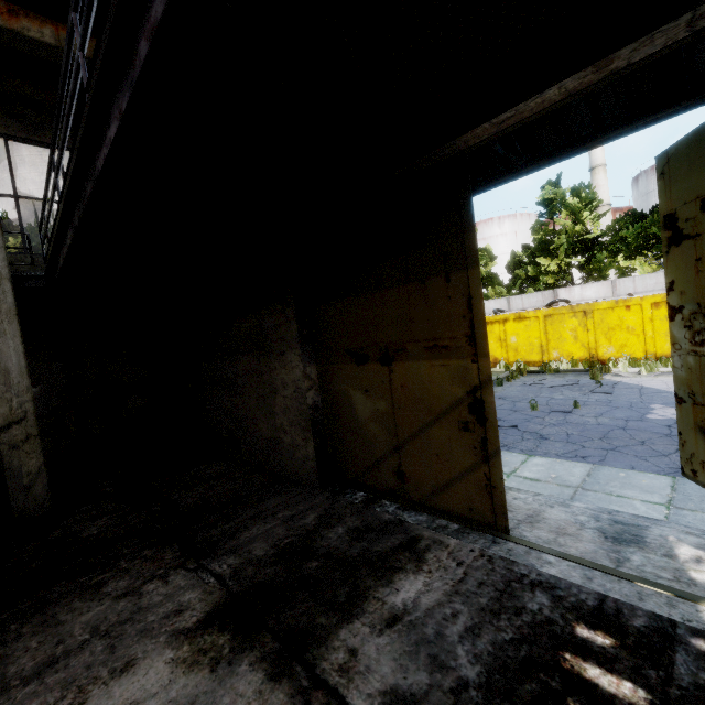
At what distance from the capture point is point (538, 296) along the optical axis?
22484mm

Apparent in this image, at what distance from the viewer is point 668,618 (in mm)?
2496

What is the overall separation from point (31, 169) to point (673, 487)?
287 ft

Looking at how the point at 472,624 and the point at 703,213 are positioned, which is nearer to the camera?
the point at 472,624

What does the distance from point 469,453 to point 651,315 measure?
13.8 m

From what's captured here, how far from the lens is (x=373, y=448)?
192 inches

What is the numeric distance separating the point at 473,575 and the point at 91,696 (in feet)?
9.93

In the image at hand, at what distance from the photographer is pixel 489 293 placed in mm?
29188

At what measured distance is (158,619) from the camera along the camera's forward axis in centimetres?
314

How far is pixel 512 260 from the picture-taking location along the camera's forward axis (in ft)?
104

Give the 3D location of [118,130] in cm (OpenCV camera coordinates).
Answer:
(-155, -147, 233)

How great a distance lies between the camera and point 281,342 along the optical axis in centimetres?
561

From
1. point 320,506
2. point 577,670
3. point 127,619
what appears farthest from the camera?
point 320,506

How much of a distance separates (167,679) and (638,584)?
3.66m

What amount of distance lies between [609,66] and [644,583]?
3869 millimetres

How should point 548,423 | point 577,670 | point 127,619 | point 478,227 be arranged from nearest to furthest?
1. point 577,670
2. point 127,619
3. point 548,423
4. point 478,227

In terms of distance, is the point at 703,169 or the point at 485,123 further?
the point at 703,169

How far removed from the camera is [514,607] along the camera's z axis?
2.76 m

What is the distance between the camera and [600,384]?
36.1 ft

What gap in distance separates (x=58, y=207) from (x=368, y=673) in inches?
215

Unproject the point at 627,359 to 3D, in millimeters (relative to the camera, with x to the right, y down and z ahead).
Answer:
(10733, 280, 13766)

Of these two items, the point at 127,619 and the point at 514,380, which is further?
the point at 514,380

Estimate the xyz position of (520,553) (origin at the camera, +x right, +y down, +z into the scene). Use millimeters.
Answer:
(1605, 1920, 3367)
